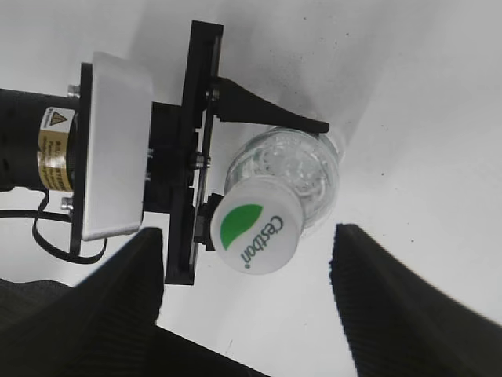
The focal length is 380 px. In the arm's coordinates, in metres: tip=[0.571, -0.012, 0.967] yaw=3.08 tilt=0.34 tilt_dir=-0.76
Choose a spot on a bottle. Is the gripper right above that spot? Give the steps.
Bottle: at (281, 184)
Going straight down, the gripper lands at: (256, 242)
Gap right in the picture ≈ 0.006 m
Gap up in the picture ≈ 0.017 m
Picture right, in the arm's axes = (cos(yaw), sin(yaw)) = (cos(3.08), sin(3.08)) = (-0.998, 0.062)
Picture up, in the arm's axes = (-sin(yaw), cos(yaw)) = (-0.062, -0.998)
Move = gap right × picture right + gap up × picture up = 0.006 × (-0.998, 0.062) + 0.017 × (-0.062, -0.998) = (-0.007, -0.017) m
Target = tip + move = (0.571, -0.012) + (-0.007, -0.017) = (0.564, -0.029) m
Length of the move = √((-0.007)² + (-0.017)²) = 0.018 m
Lined up (within 0.02 m)? 0.018 < 0.02, so yes
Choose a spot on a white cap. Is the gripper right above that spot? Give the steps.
White cap: at (256, 224)
Going straight down, the gripper lands at: (256, 242)
Gap right in the picture ≈ 0.001 m
Gap up in the picture ≈ 0.007 m
Picture right, in the arm's axes = (cos(yaw), sin(yaw)) = (cos(3.08), sin(3.08)) = (-0.998, 0.062)
Picture up, in the arm's axes = (-sin(yaw), cos(yaw)) = (-0.062, -0.998)
Move = gap right × picture right + gap up × picture up = 0.001 × (-0.998, 0.062) + 0.007 × (-0.062, -0.998) = (-0.001, -0.007) m
Target = tip + move = (0.571, -0.012) + (-0.001, -0.007) = (0.570, -0.019) m
Length of the move = √((-0.001)² + (-0.007)²) = 0.007 m
Lined up (within 0.02 m)? 0.007 < 0.02, so yes
